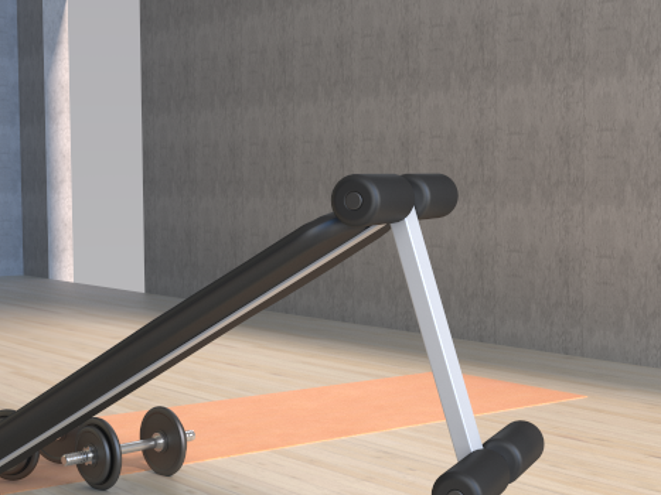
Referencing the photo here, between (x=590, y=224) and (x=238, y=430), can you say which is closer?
(x=238, y=430)

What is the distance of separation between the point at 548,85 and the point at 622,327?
1043 mm

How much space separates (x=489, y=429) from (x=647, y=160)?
1.59 meters

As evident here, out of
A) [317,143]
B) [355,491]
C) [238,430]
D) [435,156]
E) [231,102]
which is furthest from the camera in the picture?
[231,102]

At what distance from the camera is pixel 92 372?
217 cm

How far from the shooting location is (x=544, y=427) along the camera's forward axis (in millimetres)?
3673

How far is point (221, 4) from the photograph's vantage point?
23.4ft

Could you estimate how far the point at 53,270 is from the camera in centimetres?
915

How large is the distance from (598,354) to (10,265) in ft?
18.5

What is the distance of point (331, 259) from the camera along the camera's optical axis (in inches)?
88.5

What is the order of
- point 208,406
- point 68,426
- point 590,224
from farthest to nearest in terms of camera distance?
point 590,224 > point 208,406 > point 68,426

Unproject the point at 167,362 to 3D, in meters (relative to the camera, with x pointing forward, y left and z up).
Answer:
(2.40, 0.31, -0.22)

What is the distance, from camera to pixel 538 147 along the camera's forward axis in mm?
5221

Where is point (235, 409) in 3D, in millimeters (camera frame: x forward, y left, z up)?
(3987, 301, -516)

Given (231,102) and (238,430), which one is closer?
(238,430)

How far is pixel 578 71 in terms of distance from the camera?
503 cm

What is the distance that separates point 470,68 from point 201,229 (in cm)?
242

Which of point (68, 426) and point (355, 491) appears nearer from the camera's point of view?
point (68, 426)

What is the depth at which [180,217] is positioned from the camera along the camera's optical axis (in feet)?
24.9

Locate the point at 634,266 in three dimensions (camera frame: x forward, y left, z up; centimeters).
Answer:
(484, -118, -7)

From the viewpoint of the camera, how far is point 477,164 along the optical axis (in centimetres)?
551

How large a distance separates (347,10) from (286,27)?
52 cm

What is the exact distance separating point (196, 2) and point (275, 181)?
4.30ft
